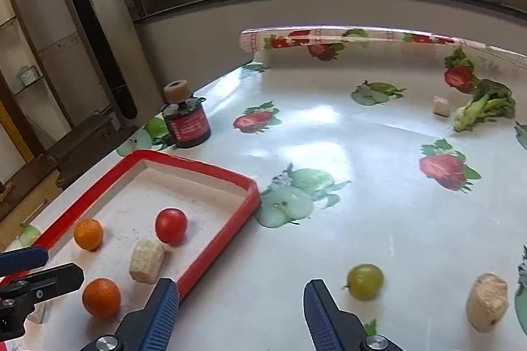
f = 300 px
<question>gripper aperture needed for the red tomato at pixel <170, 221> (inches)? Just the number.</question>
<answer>1.2</answer>
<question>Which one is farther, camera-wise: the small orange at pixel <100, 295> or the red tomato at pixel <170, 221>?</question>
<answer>red tomato</answer>
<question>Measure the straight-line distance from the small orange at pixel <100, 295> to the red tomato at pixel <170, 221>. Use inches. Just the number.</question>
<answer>3.7</answer>
